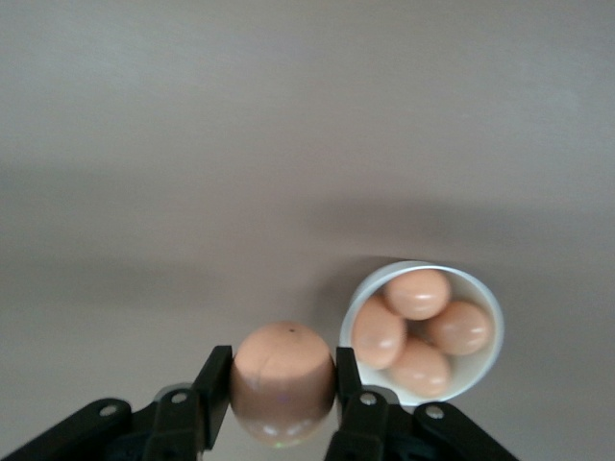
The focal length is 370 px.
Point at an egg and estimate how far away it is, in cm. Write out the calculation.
Position in the image: (379, 330)
Endpoints: (364, 362), (390, 310)
Size in the image = sqrt((390 - 364)**2 + (362 - 310)**2) = 58 px
Physical size ~ 4.3 cm
Depth = focal length * physical size / size in the image = 370 * 4.3 / 58 = 27.4 cm
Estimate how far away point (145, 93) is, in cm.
27.3
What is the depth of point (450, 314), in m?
0.280
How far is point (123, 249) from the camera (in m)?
0.303
